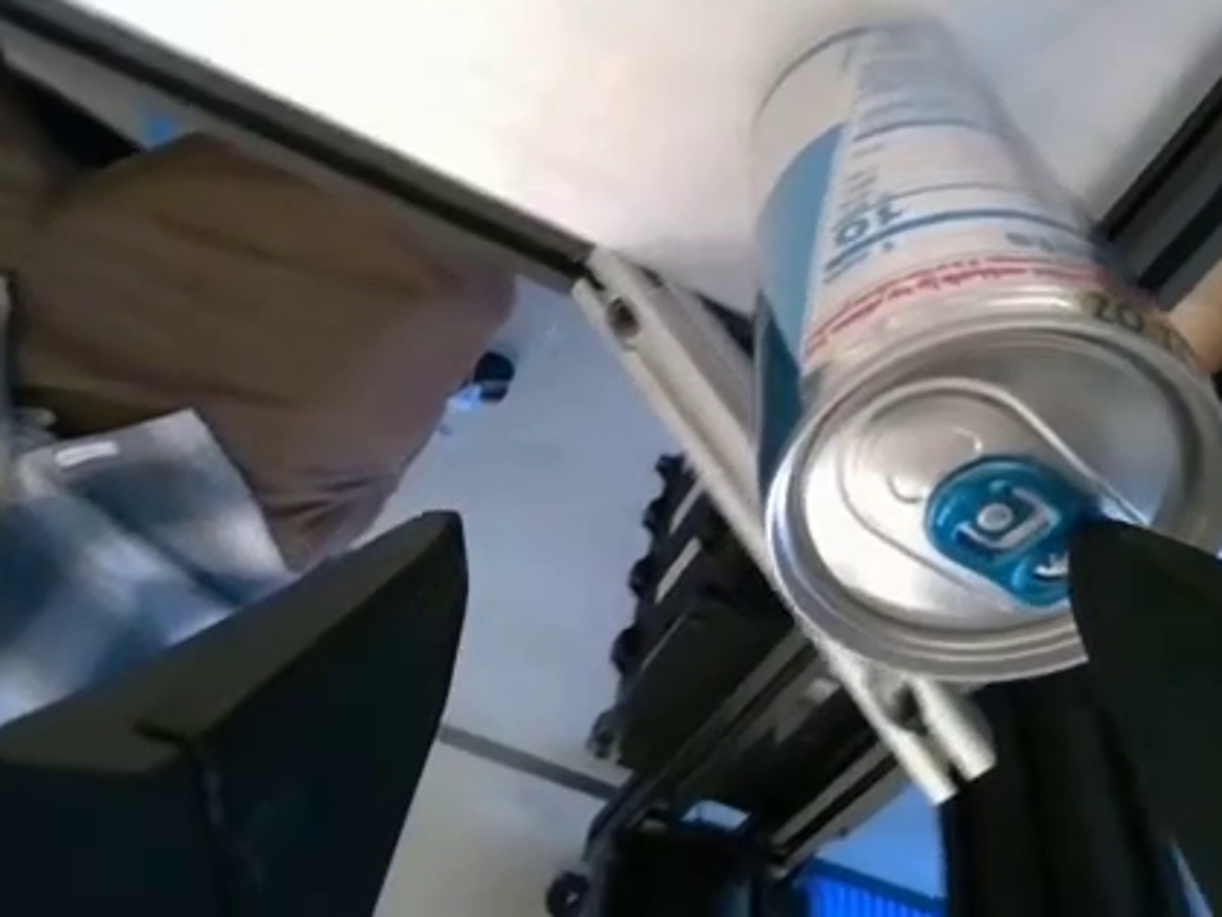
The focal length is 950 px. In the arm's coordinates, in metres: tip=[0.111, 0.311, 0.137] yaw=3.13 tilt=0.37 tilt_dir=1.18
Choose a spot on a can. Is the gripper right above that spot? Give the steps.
Can: pixel (987, 403)
Going straight down, the gripper lands at: (795, 499)
Error right in the picture ≈ 0.021 m
Error up in the picture ≈ 0.012 m
Picture right, in the arm's axes = (cos(yaw), sin(yaw)) = (cos(3.13), sin(3.13)) = (-1.000, 0.012)
Picture up, in the arm's axes = (-sin(yaw), cos(yaw)) = (-0.012, -1.000)
Move = error right × picture right + error up × picture up = 0.021 × (-1.000, 0.012) + 0.012 × (-0.012, -1.000) = (-0.021, -0.012) m
Target = tip + move = (0.111, 0.311) + (-0.021, -0.012) = (0.090, 0.299) m
Distance to move = √((-0.021)² + (-0.012)²) = 0.024 m
Lined up (within 0.02 m)? 0.024 ≥ 0.02, so no
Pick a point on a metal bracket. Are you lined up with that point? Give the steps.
Metal bracket: pixel (685, 362)
Going straight down, the gripper lands at: (795, 499)
Error right in the picture ≈ -0.030 m
Error up in the picture ≈ -0.057 m (as if seen from straight overhead; perspective puts the point's pixel above the landing spot)
Picture right, in the arm's axes = (cos(yaw), sin(yaw)) = (cos(3.13), sin(3.13)) = (-1.000, 0.012)
Picture up, in the arm's axes = (-sin(yaw), cos(yaw)) = (-0.012, -1.000)
Move = error right × picture right + error up × picture up = -0.030 × (-1.000, 0.012) + (-0.057) × (-0.012, -1.000) = (0.031, 0.057) m
Target = tip + move = (0.111, 0.311) + (0.031, 0.057) = (0.142, 0.368) m
Distance to move = √(0.031² + 0.057²) = 0.065 m
Lined up (within 0.02 m)? 0.065 ≥ 0.02, so no
